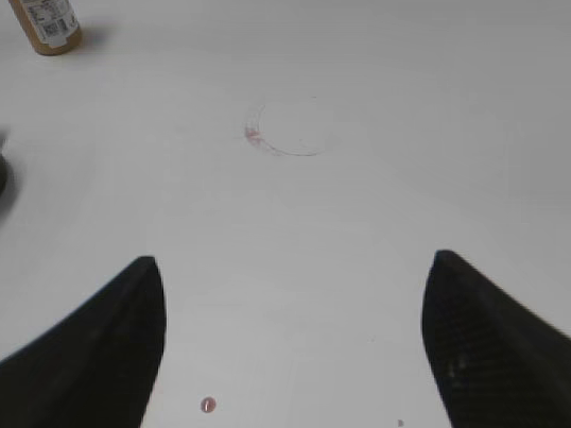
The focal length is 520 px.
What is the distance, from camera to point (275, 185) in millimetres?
412

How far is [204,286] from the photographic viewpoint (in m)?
0.364

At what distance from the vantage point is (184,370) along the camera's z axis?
332mm

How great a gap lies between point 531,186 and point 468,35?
0.632 ft

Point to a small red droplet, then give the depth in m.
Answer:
(209, 406), 0.319 m

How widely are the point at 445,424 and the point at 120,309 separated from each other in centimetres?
26.3

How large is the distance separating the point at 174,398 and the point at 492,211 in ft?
0.840

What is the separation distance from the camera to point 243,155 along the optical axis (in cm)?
43.3

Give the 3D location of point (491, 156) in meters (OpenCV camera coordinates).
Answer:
(0.167, -0.046, 0.416)

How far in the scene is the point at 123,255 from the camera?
0.383 m

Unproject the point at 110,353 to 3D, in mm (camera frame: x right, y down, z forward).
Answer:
(-30, 24, 91)

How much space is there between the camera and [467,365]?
9.8 cm

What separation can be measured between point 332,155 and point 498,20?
251 mm

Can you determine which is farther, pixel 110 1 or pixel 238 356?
pixel 110 1

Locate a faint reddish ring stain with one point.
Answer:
[290,127]

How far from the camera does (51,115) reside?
0.474m

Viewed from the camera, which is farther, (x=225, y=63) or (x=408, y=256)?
(x=225, y=63)

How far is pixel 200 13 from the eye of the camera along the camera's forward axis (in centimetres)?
55.5

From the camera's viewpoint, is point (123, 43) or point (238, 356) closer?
point (238, 356)
